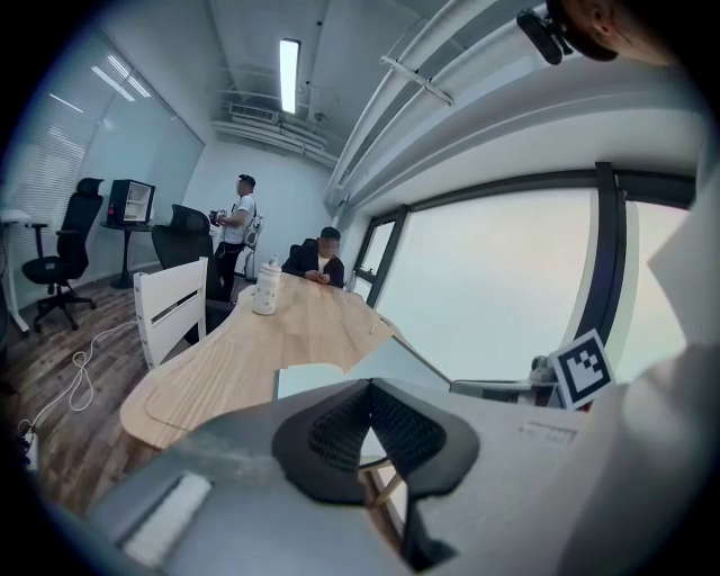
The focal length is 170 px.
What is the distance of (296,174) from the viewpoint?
278.5 centimetres

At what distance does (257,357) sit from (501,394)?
0.428 m

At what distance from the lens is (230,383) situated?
0.230m

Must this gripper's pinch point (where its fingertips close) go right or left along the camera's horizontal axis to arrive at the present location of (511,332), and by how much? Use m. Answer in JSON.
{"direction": "right", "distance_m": 0.696}

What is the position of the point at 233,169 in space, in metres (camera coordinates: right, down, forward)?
(-2.465, -2.330, 2.328)

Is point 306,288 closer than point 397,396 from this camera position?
No

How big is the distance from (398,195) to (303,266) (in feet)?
3.659

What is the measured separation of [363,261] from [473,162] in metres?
1.914

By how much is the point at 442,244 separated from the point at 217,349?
137.5 centimetres

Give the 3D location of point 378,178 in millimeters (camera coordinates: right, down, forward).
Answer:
(168, -1263, 1674)

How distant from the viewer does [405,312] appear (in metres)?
1.416

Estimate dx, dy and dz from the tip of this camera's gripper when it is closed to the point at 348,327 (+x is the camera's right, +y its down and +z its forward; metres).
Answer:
(-0.070, 0.094, 0.566)

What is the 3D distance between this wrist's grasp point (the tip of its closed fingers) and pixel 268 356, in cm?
33.6

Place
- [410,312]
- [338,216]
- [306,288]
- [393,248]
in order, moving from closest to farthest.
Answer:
[306,288]
[410,312]
[393,248]
[338,216]

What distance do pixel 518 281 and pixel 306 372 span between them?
0.969m

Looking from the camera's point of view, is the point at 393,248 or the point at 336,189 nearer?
the point at 393,248

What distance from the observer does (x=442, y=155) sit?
2.705ft

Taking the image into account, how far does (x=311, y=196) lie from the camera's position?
9.808 ft

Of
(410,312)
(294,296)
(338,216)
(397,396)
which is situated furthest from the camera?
(338,216)

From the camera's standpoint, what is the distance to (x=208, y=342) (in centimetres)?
29.2

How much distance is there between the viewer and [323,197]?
3.080 meters

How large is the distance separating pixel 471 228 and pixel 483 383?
3.683ft

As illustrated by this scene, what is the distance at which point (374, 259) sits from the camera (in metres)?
2.209

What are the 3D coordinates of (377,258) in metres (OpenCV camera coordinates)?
(0.180, -0.431, 2.141)

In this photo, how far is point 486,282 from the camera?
32.68 inches

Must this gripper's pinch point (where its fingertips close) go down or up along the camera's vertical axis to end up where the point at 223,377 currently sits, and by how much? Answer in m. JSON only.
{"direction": "down", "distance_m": 0.100}

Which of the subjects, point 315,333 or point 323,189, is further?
point 323,189
